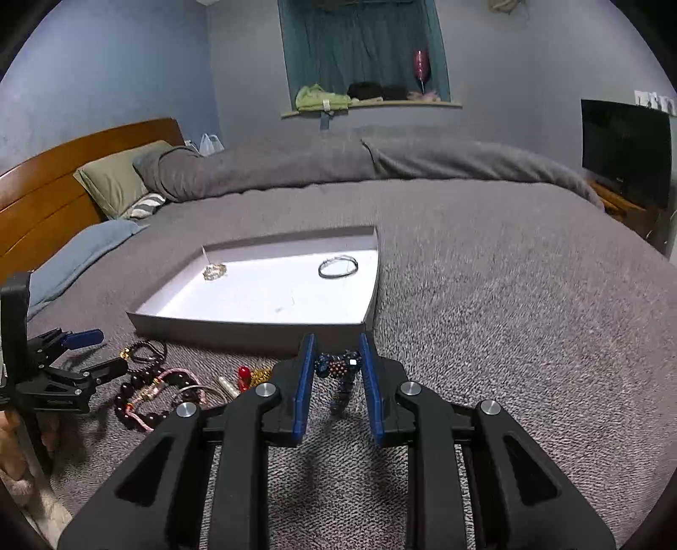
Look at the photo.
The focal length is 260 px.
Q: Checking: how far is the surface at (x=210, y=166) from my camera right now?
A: 38.1 inches.
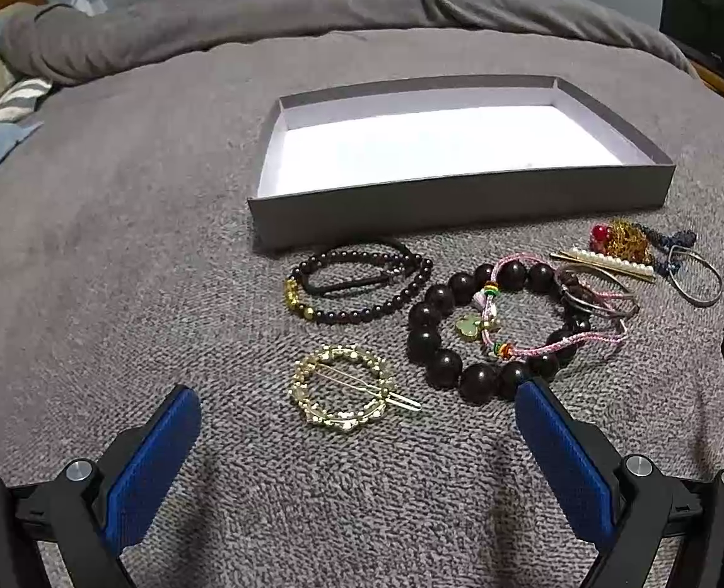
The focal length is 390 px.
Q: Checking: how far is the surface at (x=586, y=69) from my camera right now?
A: 18.7 inches.
